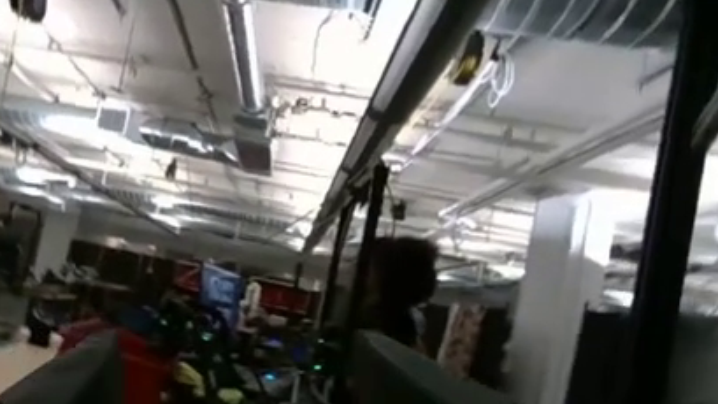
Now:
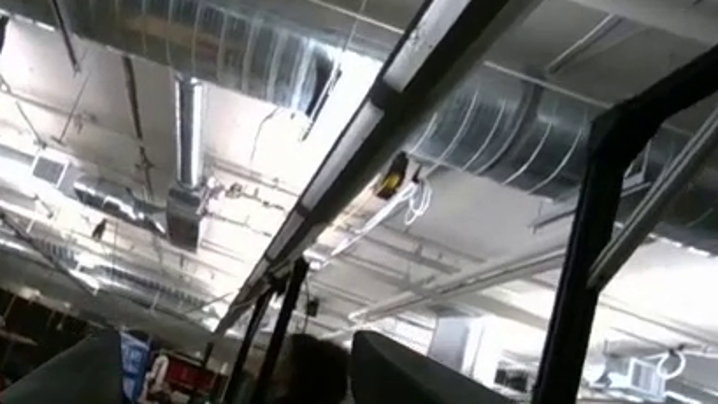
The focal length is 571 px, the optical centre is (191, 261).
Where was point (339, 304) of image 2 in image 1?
[428, 203]
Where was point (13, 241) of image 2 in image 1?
[91, 195]
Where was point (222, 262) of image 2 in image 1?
[299, 181]
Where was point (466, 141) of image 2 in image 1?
[548, 4]
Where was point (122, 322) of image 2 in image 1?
[208, 256]
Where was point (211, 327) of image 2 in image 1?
[298, 247]
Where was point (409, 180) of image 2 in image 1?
[488, 58]
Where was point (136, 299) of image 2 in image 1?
[218, 231]
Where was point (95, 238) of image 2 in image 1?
[169, 178]
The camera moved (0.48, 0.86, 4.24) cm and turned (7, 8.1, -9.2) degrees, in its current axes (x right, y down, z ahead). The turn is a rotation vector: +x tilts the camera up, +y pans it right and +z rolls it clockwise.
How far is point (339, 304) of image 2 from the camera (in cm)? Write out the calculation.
Match in image 1: (428, 203)
Lens distortion: small
Without the rotation = (428, 203) rotated by (-7, -8.1, 9.2) degrees = (338, 304)
Parallax in x = 338 - 339 = -1 px, too small to triangulate
Depth by eye ≈ 586.1 cm
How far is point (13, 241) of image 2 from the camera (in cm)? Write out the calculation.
Match in image 1: (91, 195)
Lens distortion: small
Without the rotation = (91, 195) rotated by (-7, -8.1, 9.2) degrees = (13, 242)
Parallax in y = 242 - 241 = 1 px, too small to triangulate
Depth by eye ≈ 594.3 cm
